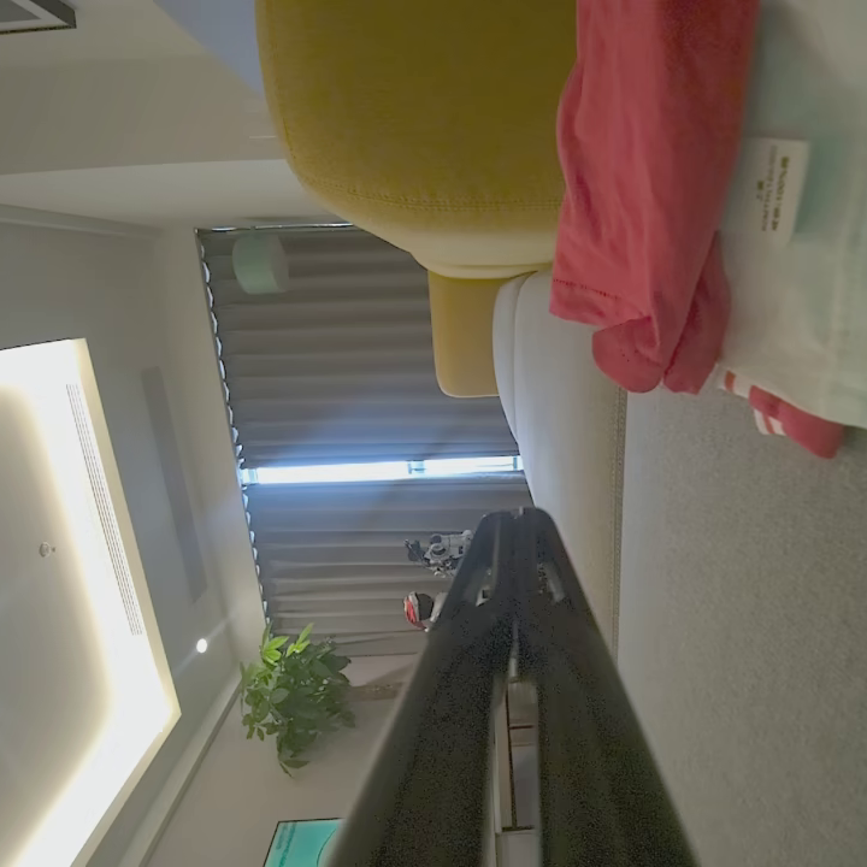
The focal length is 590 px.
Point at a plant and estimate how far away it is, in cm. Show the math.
Position in the image: (293, 682)
Endpoints: (248, 737), (337, 654)
Size in the image = sqrt((337 - 248)**2 + (737 - 654)**2) = 122 px
Real size ~ 71.3 cm
Depth = focal length * real size / size in the image = 590 * 71.3 / 122 = 344.8 cm
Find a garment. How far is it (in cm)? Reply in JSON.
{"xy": [650, 110], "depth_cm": 15.5}
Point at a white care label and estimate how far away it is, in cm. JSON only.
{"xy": [774, 158], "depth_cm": 15.2}
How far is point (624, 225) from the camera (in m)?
0.205
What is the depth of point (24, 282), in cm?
246.0
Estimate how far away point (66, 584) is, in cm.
287.5
